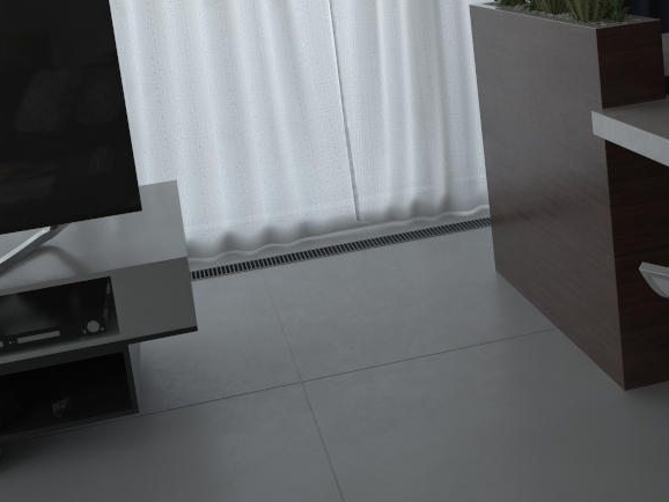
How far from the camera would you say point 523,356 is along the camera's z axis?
3.02 meters

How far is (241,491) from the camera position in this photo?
2556mm

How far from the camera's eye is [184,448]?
279cm

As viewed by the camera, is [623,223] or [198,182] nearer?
[623,223]

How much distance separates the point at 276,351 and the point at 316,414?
1.56 ft

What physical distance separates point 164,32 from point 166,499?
79.7 inches

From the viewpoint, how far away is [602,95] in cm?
249

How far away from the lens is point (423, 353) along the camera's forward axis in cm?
314

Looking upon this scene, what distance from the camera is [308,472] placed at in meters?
2.59

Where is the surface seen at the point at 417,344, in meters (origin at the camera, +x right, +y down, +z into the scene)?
(0.25, 0.28, 3.20)

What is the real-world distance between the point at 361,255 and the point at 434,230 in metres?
0.36

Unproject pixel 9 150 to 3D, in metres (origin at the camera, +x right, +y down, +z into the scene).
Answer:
(-0.84, -0.26, 2.71)

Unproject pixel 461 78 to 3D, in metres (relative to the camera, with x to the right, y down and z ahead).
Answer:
(0.53, -0.72, 4.22)

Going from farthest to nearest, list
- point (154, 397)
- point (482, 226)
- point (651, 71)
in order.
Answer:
point (482, 226), point (154, 397), point (651, 71)

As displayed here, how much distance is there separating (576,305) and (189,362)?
1210 millimetres

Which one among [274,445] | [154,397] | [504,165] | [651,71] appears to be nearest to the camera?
[651,71]

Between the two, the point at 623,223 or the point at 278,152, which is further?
the point at 278,152

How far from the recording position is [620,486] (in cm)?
234

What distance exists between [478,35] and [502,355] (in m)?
1.08

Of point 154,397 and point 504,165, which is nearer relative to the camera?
point 154,397

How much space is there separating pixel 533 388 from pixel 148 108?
6.56 ft

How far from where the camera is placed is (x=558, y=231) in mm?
2995

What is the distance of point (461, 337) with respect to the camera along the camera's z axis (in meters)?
3.21
